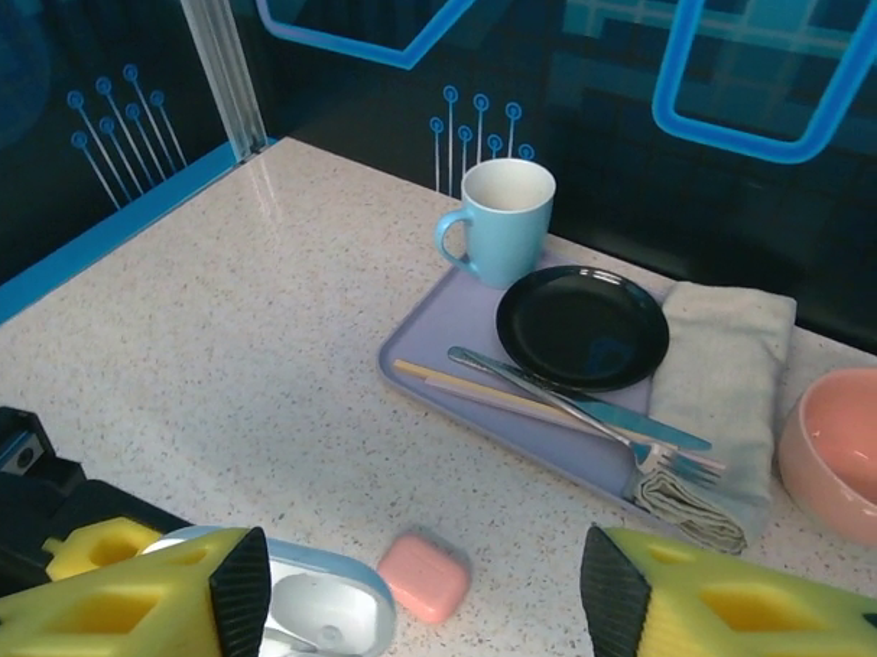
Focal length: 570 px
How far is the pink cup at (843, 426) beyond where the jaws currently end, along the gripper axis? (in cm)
It's 27.2 cm.

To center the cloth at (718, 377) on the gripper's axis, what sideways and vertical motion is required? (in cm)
To line the gripper up with the cloth at (718, 377) in its own frame, it should move 24.2 cm right and 15.2 cm down.

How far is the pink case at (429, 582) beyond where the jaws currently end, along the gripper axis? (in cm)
It's 19.6 cm.

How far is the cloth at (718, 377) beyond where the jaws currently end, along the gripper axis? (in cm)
It's 33.0 cm.

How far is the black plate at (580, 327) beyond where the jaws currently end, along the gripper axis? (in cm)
It's 40.0 cm.

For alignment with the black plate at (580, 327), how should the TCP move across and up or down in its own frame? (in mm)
In the end effector's frame, pointing the fingers straight at the black plate at (580, 327) calls for a shift of 145 mm right and 139 mm down.

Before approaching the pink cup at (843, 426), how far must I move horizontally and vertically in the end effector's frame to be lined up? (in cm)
In the gripper frame, pointing the fingers straight at the pink cup at (843, 426) calls for a shift of 30.7 cm right and 16.0 cm down.

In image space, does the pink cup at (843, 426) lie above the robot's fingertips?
Yes.

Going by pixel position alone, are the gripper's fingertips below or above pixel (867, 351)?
The gripper's fingertips appear below pixel (867, 351) in the picture.

